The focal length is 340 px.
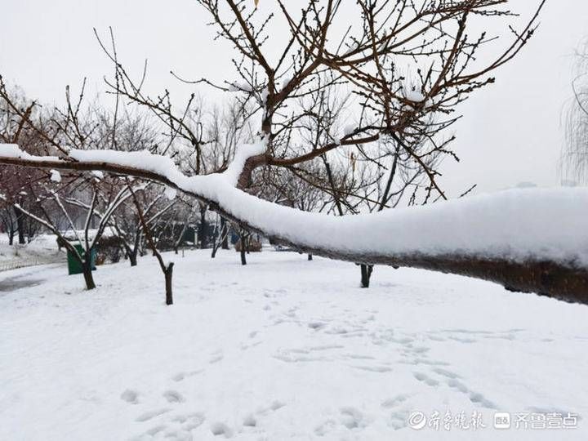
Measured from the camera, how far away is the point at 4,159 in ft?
4.95

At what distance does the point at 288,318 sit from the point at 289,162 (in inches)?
136

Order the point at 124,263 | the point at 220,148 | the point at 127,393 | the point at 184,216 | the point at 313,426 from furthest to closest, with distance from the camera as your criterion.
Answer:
the point at 184,216
the point at 220,148
the point at 124,263
the point at 127,393
the point at 313,426

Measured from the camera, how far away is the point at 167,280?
573cm

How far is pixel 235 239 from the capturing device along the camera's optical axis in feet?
95.2

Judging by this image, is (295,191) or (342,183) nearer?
(342,183)

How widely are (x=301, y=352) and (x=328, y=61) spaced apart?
326 centimetres

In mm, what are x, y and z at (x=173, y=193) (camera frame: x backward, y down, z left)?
(-3234, -253, 1150)

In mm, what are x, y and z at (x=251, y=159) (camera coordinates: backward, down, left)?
(-2020, -363, 251)

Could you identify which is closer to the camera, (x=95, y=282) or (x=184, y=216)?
(x=95, y=282)

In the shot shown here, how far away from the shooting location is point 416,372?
3.24 meters

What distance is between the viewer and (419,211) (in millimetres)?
655

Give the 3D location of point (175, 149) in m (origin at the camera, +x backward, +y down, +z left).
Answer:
(-19.42, -4.09, 6.81)

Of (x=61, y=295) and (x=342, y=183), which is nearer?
(x=342, y=183)

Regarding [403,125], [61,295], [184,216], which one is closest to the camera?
[403,125]

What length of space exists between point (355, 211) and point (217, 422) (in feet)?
6.40

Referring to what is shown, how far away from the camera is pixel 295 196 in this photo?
619 inches

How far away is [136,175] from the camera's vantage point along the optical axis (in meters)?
1.56

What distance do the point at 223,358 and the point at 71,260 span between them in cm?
1089

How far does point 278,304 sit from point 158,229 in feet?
68.2

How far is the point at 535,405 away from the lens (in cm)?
261

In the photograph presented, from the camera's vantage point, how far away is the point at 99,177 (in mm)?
2383

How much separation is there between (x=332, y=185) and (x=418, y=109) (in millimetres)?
1192
